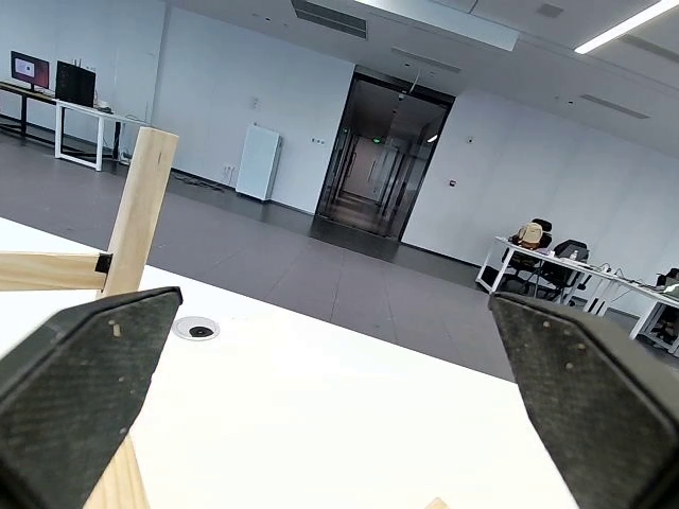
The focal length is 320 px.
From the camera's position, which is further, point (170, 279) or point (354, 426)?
point (170, 279)

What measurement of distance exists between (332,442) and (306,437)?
0.026 meters

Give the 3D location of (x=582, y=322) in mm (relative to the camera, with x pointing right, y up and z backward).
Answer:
(51, -10, -67)

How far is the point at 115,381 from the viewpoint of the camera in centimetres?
7.1

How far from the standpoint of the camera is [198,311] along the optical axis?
43.7cm

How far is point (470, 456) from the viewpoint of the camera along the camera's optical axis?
1.126ft

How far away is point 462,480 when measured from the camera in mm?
312

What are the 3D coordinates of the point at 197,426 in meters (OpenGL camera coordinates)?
(-0.119, -0.130, -0.276)

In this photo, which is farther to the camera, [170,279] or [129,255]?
[170,279]

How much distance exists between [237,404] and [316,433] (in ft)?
0.268

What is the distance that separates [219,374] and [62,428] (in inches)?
11.98

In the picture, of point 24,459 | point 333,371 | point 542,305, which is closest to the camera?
point 24,459

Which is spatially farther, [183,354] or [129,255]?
[183,354]

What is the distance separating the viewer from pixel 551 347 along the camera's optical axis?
72mm

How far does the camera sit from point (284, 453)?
10.97 inches

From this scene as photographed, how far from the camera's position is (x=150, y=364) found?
8.4 centimetres

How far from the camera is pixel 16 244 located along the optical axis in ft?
1.487

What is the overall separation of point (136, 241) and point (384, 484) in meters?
0.282

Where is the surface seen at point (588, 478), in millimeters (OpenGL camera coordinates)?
(48, -39, -61)

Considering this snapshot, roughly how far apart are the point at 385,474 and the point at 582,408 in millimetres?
276

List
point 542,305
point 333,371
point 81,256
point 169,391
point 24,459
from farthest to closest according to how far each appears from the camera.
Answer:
point 333,371, point 169,391, point 81,256, point 542,305, point 24,459

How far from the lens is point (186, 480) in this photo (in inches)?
9.11
